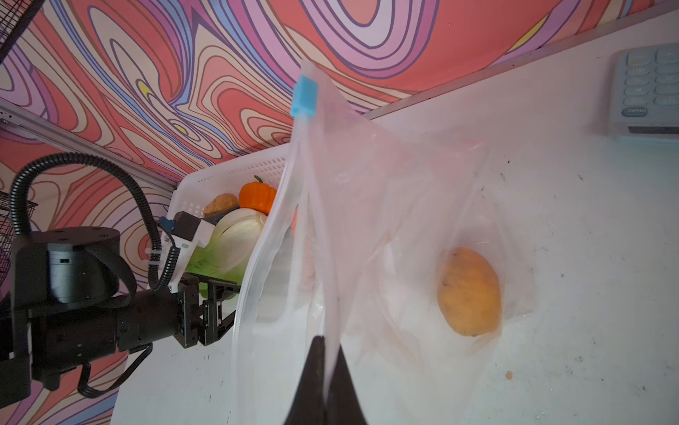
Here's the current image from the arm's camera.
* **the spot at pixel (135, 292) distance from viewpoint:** 25.9 centimeters.
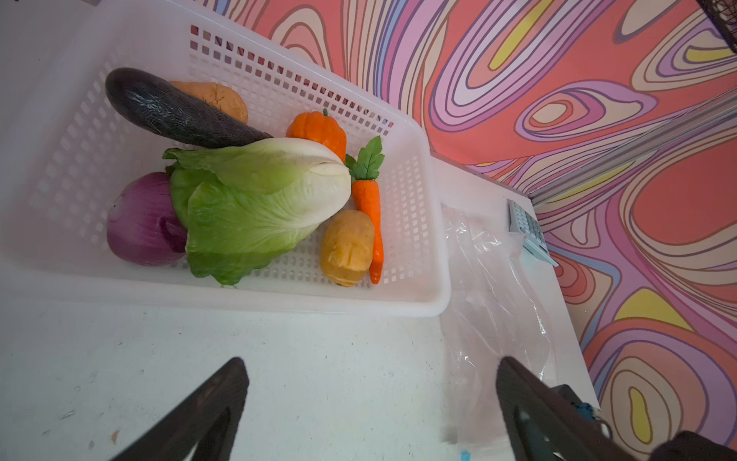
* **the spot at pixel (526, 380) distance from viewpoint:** 7.9 centimeters.
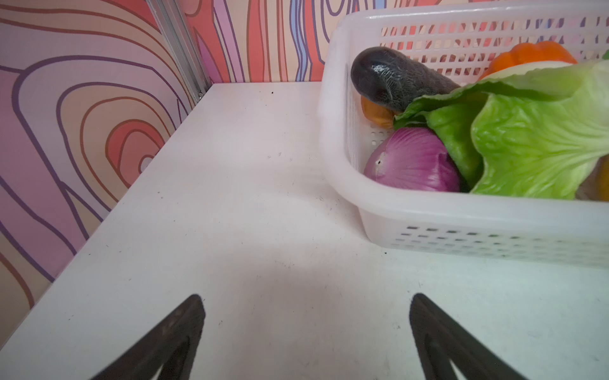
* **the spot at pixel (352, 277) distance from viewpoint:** 16.8 centimeters.
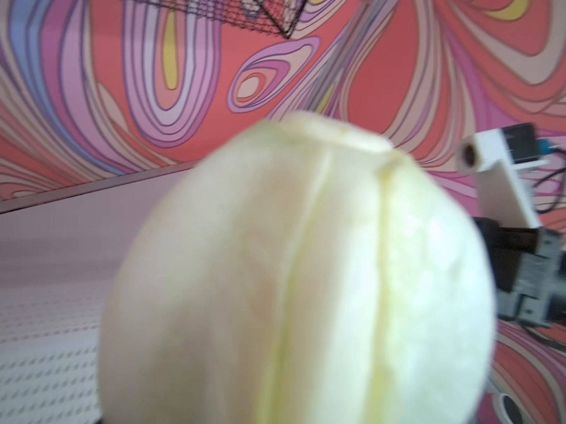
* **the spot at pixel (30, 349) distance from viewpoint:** 29.0 centimeters.
